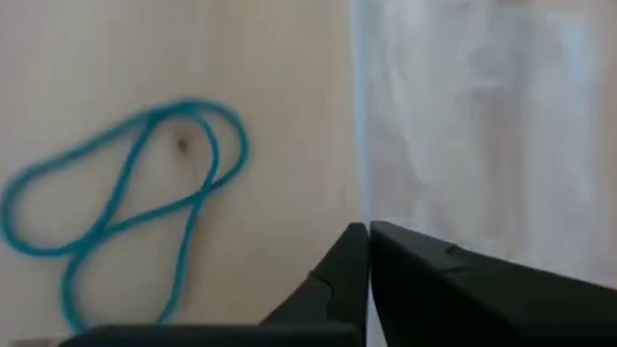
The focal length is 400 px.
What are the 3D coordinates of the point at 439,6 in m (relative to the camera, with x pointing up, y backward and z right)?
(0.071, -0.166, 0.056)

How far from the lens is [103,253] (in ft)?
0.392

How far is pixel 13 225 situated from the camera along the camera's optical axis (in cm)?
11.4

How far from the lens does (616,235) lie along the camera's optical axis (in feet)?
0.593

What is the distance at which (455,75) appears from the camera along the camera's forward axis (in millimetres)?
164

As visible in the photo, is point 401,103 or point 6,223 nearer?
point 6,223

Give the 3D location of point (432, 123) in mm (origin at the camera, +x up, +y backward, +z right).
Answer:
(20, -158, 49)

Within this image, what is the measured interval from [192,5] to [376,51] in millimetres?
69

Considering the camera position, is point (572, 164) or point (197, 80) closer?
point (197, 80)

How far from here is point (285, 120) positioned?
5.52 inches

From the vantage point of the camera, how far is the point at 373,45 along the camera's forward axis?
154mm

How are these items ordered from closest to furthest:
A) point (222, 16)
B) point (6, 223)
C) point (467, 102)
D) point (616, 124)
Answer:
point (6, 223)
point (222, 16)
point (467, 102)
point (616, 124)

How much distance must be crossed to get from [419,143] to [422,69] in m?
0.031

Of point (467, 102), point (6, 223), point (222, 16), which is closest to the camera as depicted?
point (6, 223)

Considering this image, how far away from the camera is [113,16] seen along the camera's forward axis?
0.128 metres

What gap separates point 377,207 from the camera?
0.146 meters

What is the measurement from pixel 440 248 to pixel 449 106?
0.316ft

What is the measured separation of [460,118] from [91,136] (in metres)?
0.134

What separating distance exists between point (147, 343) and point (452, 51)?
0.163 m

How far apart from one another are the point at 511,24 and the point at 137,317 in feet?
0.620

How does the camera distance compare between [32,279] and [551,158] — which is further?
[551,158]

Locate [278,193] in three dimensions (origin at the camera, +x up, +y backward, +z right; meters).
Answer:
(-0.007, -0.136, -0.010)

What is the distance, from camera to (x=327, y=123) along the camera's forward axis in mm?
145
